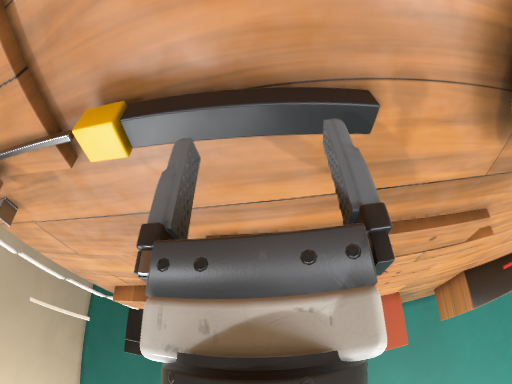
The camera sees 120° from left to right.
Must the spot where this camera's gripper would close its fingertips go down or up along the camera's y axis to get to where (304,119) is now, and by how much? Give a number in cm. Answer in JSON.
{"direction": "up", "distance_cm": 2.0}

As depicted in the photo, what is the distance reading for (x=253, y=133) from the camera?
0.533 ft

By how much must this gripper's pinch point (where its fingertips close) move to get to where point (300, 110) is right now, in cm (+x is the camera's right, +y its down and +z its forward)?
(2.7, -2.4, 2.2)

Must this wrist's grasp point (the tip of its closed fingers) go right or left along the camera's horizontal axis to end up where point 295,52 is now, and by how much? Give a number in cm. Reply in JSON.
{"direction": "right", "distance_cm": 2.5}

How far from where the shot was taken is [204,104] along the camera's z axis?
0.475 ft

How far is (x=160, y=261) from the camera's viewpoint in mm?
71

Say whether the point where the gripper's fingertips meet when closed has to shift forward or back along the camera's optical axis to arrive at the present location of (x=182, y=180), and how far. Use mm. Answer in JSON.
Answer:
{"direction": "back", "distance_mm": 19}

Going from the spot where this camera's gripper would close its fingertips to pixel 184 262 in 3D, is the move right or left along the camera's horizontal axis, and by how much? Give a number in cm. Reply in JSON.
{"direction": "left", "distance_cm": 2.3}

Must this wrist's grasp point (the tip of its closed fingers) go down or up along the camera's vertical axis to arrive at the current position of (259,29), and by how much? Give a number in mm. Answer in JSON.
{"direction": "up", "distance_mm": 72}

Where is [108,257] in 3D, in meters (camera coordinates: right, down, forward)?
(-0.309, 0.137, 0.434)

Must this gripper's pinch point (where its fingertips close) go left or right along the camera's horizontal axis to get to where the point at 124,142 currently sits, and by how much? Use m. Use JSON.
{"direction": "left", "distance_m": 0.095}

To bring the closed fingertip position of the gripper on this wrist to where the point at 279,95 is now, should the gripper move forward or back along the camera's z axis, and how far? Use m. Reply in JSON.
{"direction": "forward", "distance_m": 0.022}

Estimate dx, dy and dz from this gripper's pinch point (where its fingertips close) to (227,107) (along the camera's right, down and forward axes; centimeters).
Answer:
(-1.9, -2.4, 1.7)

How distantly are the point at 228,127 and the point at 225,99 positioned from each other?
0.019 m

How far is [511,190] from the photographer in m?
0.266

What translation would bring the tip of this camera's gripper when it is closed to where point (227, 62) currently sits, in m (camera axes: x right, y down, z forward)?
(-0.020, -0.057, 0.018)

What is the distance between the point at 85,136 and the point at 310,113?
15.7 centimetres

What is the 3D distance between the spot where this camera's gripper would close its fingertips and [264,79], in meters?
0.058

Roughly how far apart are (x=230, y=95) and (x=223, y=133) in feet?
0.086

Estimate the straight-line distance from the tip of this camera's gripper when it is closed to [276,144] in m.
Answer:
0.081
